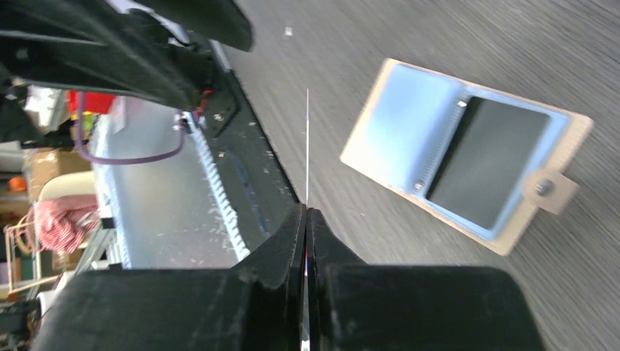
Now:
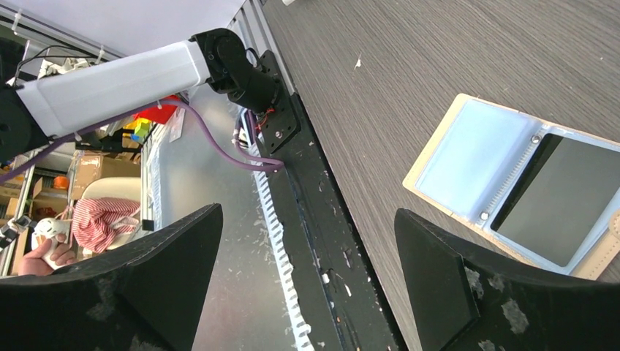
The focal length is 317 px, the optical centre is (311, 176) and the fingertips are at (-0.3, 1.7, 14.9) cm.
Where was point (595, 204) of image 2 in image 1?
[514, 166]
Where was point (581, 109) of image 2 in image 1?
[501, 67]
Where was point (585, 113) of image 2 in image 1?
[505, 72]
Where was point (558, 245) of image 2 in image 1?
[483, 209]
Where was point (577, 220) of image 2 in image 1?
[500, 183]
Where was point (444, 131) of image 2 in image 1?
[375, 100]
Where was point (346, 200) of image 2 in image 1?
[291, 180]
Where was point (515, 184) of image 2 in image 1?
[445, 152]
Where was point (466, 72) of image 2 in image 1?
[393, 34]
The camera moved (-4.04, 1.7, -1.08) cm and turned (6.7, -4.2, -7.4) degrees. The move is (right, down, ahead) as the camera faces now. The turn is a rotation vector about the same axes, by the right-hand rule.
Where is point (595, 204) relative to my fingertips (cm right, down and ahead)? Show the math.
In image 1: (514, 166)
Lens distortion: small
With the camera's turn undone = (514, 166) rotated by (-6.7, 4.2, 7.4) degrees = (547, 233)
Shift in x = 547 - 595 = -48 px
Pixels from centre = 547 - 311 = 236 px
Depth = (focal length * move right - pixels from centre * move ahead) / shift = (317 * (-4.04) - 236 * (-1.08)) / (-48) = (-1280.68 - (-254.88)) / (-48) = -1025.8 / (-48) = 21.4 cm
Right of the camera: about 19.5 cm
Down from the camera: about 1.9 cm
From the fingertips = (right, down, depth) - fingertips = (19.5, 1.9, 21.4) - (-0.3, 1.7, 14.9) = (19.8, 0.2, 6.5) cm
Between the fingers? no
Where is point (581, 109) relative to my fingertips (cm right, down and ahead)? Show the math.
In image 1: (501, 67)
Lens distortion: small
With the camera's turn undone = (501, 67) rotated by (-6.7, 4.2, 7.4) degrees = (538, 130)
Shift in x = 538 - 581 = -43 px
Pixels from centre = 538 - 311 = 227 px
Depth = (focal length * move right - pixels from centre * move ahead) / shift = (317 * (-4.04) - 227 * (-1.08)) / (-43) = (-1280.68 - (-245.16)) / (-43) = -1035.52 / (-43) = 24.1 cm
Right of the camera: about 20.8 cm
Down from the camera: about -5.2 cm
From the fingertips = (right, down, depth) - fingertips = (20.8, -5.2, 24.1) - (-0.3, 1.7, 14.9) = (21.1, -6.9, 9.2) cm
Between the fingers? no
